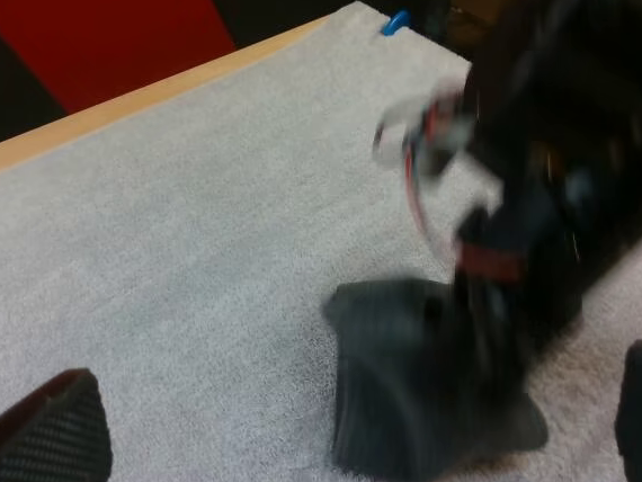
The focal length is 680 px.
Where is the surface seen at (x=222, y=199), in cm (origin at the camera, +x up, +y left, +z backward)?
(3.7, 8.7, -60.9)

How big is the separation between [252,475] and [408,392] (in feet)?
0.405

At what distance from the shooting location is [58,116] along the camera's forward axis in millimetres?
1013

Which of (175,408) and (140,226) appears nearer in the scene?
(175,408)

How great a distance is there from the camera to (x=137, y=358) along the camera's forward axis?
0.491m

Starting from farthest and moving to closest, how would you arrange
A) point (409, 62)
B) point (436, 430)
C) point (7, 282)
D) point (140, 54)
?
point (140, 54) → point (409, 62) → point (7, 282) → point (436, 430)

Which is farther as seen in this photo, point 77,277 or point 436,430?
point 77,277

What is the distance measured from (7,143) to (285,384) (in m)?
0.371

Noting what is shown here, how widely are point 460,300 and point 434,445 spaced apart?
93 mm

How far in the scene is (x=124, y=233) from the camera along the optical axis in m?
0.576

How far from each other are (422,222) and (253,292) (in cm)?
16.5

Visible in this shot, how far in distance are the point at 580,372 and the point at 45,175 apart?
0.477m

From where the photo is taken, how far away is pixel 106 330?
50.7 centimetres

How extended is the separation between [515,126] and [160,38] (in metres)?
0.903

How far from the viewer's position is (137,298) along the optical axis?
528 mm

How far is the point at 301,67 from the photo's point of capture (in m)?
0.762

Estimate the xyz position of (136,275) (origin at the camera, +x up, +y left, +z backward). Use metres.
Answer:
(-0.027, 0.145, -0.544)

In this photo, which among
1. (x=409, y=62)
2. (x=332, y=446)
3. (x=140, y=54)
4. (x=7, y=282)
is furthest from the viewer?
(x=140, y=54)

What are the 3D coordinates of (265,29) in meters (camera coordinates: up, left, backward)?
(0.365, 0.096, -1.192)

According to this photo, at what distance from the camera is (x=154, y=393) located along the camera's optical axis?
1.549ft

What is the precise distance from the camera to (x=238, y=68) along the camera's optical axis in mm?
752

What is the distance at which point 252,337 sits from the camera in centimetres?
50.8

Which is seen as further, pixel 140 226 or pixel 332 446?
pixel 140 226
